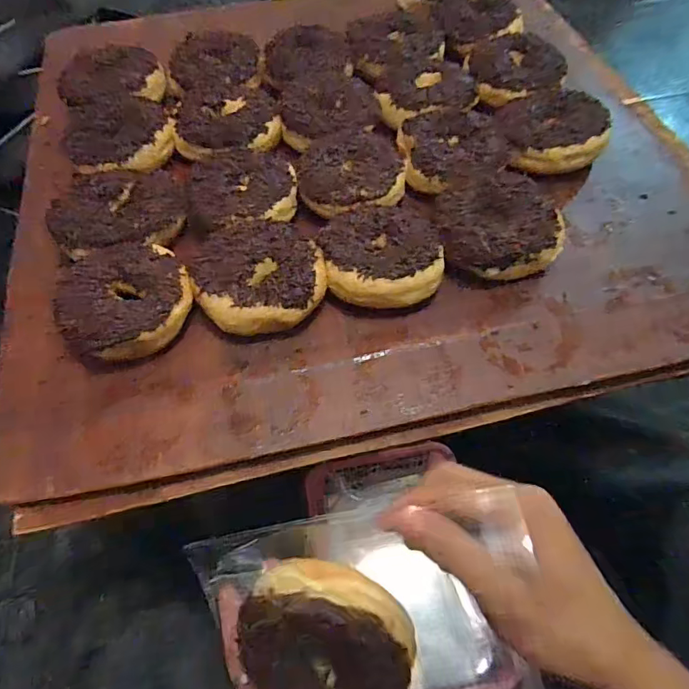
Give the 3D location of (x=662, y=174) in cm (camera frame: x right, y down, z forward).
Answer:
(28.0, -15.1, 44.9)

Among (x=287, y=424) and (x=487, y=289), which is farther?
(x=487, y=289)

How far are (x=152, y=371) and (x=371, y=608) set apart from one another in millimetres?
208

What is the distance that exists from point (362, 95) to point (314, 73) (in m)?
0.060

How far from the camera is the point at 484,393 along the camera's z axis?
0.342 meters

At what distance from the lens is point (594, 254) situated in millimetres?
401

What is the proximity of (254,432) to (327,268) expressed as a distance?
126 mm

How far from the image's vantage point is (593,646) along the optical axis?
216 mm

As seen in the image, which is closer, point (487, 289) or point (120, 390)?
point (120, 390)

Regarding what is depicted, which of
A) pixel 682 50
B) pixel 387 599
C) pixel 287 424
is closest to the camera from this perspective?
pixel 387 599

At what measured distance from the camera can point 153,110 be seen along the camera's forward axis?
454 mm

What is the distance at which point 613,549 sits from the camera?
50.8 centimetres

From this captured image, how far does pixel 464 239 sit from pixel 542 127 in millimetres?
154

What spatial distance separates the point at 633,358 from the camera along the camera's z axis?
1.159 ft

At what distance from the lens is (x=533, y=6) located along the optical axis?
23.37 inches

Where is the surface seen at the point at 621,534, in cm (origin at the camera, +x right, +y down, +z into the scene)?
(26.9, 18.5, 50.3)

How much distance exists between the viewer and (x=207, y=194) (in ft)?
1.306

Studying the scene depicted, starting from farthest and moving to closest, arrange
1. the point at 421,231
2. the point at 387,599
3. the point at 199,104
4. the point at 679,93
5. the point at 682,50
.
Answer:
the point at 682,50
the point at 679,93
the point at 199,104
the point at 421,231
the point at 387,599

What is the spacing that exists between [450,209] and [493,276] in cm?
6.1

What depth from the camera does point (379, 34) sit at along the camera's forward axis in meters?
0.531

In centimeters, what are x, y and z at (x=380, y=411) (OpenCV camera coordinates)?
(2.3, 4.4, 33.3)

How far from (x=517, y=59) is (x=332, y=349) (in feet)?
1.179

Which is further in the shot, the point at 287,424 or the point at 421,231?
the point at 421,231
